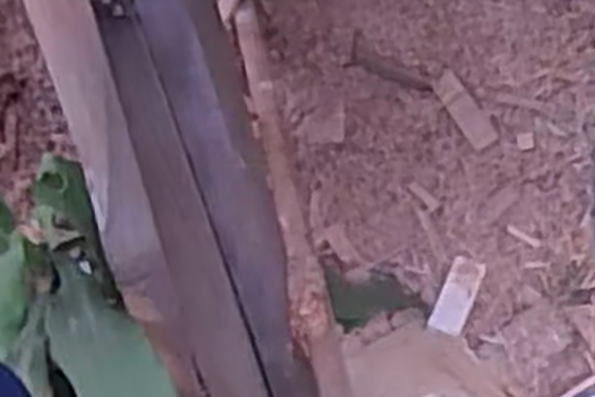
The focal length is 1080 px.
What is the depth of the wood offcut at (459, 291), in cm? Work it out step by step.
Edge pixels: (473, 260), (441, 334)
Physical span ~ 9.8 cm
Span in the image = sqrt((473 - 441)**2 + (334 - 260)**2) = 81 px
Depth = focal length * physical span / span in the image = 1080 * 9.8 / 81 = 130.7 cm
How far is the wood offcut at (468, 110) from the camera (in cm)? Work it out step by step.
Edge pixels: (439, 75), (491, 147)
Physical span ~ 10.8 cm
Span in the image = sqrt((491 - 439)**2 + (147 - 75)**2) = 89 px
Depth = focal length * physical span / span in the image = 1080 * 10.8 / 89 = 131.1 cm
